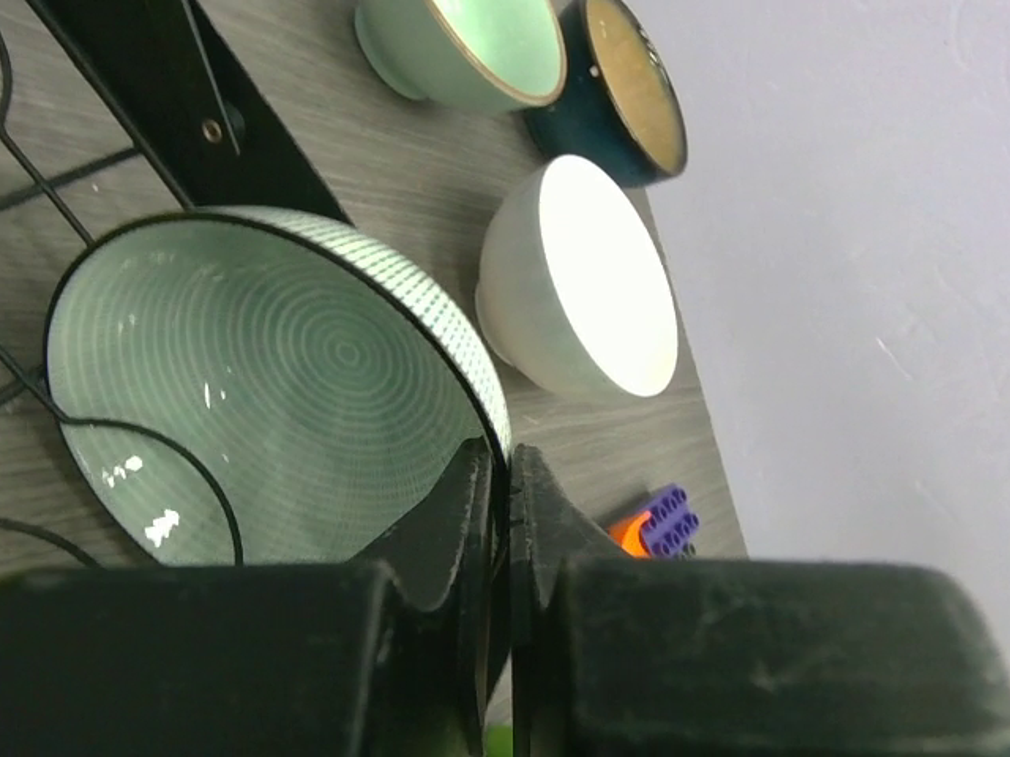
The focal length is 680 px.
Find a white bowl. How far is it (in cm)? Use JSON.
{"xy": [573, 300], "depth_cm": 28.0}
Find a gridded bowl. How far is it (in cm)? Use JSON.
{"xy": [253, 335], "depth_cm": 16.3}
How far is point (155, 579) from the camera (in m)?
0.034
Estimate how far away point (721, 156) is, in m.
0.550
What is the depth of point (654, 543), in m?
0.366
